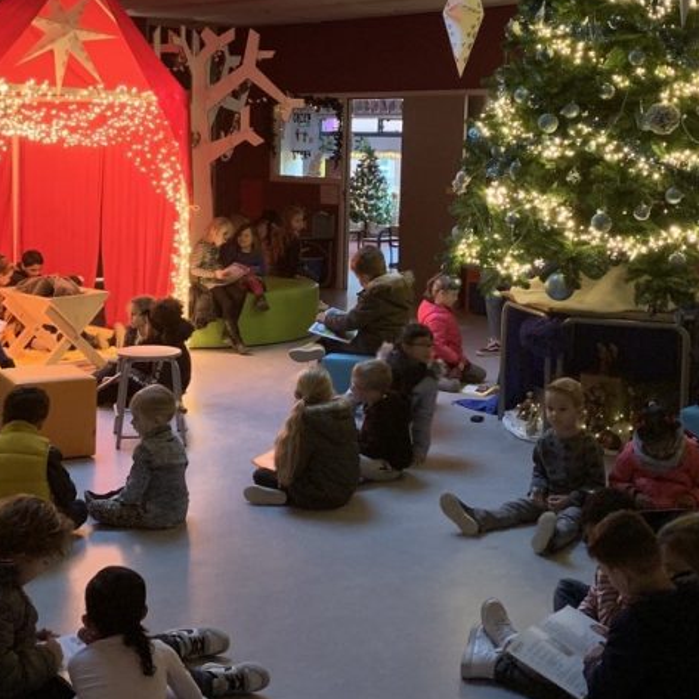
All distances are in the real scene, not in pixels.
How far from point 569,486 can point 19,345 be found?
5135 mm

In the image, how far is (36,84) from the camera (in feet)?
29.5

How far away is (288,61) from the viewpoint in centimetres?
1457

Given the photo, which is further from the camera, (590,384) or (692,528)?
(590,384)

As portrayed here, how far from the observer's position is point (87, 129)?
971 centimetres

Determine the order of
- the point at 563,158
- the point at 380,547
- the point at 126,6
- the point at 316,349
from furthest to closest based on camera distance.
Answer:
the point at 126,6 > the point at 316,349 > the point at 563,158 > the point at 380,547

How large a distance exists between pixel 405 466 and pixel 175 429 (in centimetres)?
167

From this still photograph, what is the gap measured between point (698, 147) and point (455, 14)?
2008 millimetres

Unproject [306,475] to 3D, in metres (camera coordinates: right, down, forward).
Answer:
(-0.22, 0.63, 6.03)

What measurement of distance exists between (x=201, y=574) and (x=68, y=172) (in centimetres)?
620

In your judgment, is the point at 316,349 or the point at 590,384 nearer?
the point at 590,384

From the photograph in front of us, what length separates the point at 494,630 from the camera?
173 inches

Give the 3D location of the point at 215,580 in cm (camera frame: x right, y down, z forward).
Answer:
(-56, 96, 506)

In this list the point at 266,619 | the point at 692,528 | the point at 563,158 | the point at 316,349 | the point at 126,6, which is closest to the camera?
the point at 692,528

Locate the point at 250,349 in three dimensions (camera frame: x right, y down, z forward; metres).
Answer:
(-0.85, 0.00, 10.25)

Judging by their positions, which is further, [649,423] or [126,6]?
[126,6]

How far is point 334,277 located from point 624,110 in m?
7.82

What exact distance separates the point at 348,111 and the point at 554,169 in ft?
23.5

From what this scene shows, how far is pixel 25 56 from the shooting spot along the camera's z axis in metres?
9.07

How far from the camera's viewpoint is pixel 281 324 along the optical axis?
10579 millimetres

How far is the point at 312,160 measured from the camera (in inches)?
577

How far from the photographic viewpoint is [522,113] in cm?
742

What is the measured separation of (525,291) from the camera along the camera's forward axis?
26.1ft
